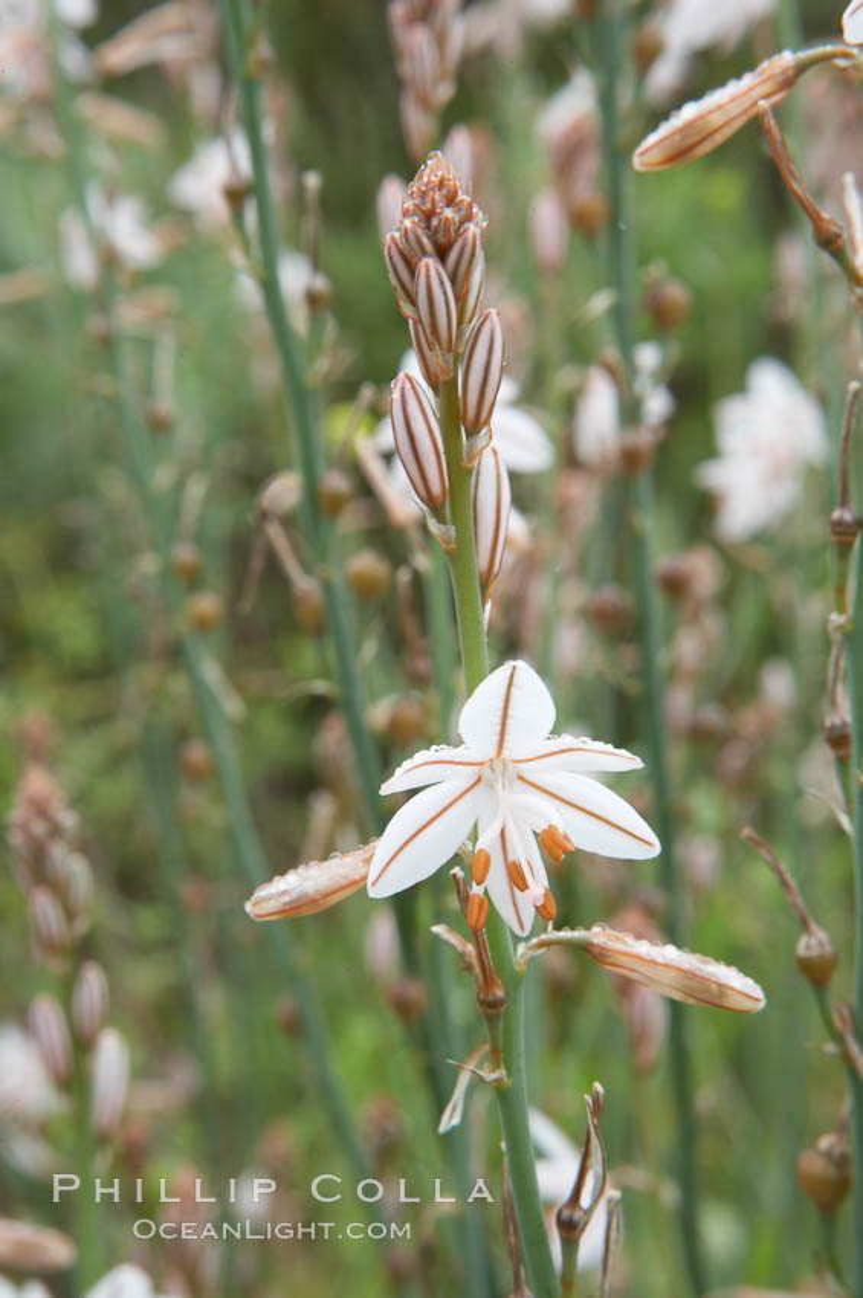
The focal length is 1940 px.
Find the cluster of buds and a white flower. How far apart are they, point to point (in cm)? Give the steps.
Cluster of buds: at (448, 355), depth ≈ 14.9 cm
White flower: at (506, 802), depth ≈ 15.8 cm
Difference in the image plane ≈ 3.5 cm
Depth difference = 15.8 - 14.9 = 0.9 cm
Total distance = √(difference in the image plane² + depth difference²) = √(3.5² + 0.9²) = 3.6 cm
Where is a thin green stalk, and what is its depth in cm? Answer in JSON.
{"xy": [494, 926], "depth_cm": 15.7}
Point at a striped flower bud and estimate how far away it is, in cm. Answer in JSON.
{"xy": [674, 971], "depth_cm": 15.2}
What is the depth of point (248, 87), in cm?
21.5
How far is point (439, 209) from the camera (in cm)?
14.7
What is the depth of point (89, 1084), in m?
0.219
